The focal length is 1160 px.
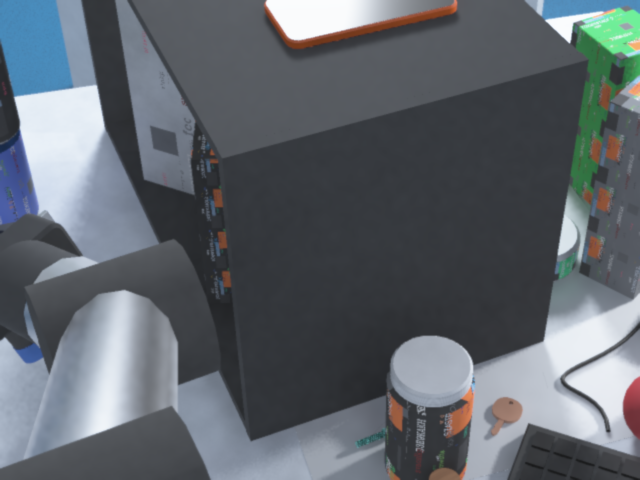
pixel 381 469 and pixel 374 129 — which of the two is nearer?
pixel 374 129

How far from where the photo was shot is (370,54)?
887mm

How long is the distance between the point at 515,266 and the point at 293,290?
8.29 inches

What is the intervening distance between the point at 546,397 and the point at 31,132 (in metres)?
0.675

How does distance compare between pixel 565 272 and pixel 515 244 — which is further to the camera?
pixel 565 272

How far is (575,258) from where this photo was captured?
3.742ft

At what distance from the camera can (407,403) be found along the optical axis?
88.9cm

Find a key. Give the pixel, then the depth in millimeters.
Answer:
[505, 412], 1019 millimeters

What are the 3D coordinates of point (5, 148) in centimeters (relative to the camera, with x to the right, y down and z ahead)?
(-31.2, -9.1, 114.8)

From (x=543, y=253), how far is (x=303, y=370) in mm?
231

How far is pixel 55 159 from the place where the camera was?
1.306m

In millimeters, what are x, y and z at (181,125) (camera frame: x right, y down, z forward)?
(-141, -116, 1176)

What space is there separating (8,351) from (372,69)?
1.517 ft

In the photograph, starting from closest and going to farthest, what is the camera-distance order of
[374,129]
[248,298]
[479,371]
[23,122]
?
[374,129], [248,298], [479,371], [23,122]

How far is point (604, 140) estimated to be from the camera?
103.8cm

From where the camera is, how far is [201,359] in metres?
0.752

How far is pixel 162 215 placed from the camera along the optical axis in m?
1.213

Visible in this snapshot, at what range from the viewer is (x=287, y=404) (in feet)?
3.262
